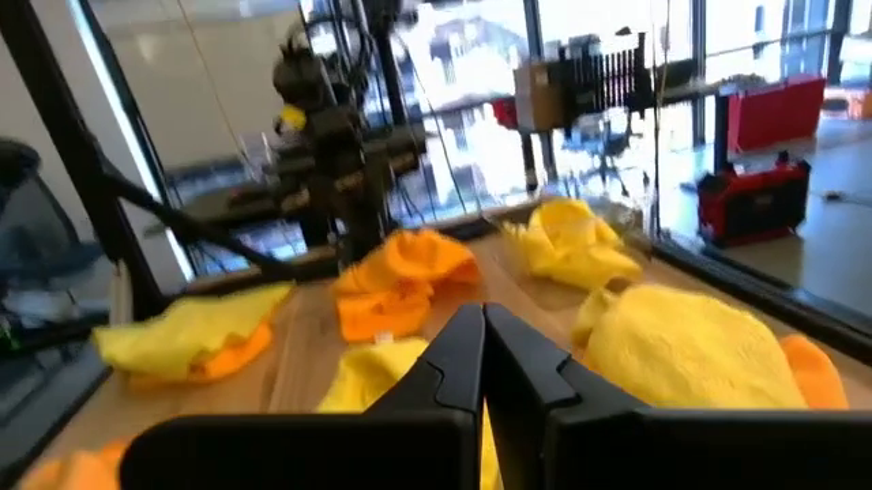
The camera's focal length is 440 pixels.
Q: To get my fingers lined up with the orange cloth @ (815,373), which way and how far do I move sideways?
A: Best guess: 26.0 cm right.
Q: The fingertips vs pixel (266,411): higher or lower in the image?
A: The fingertips are higher in the image.
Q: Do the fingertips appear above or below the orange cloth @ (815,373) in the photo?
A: In the photo, the fingertips are above the orange cloth @ (815,373).
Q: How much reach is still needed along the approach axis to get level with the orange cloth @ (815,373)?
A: 17.1 cm.
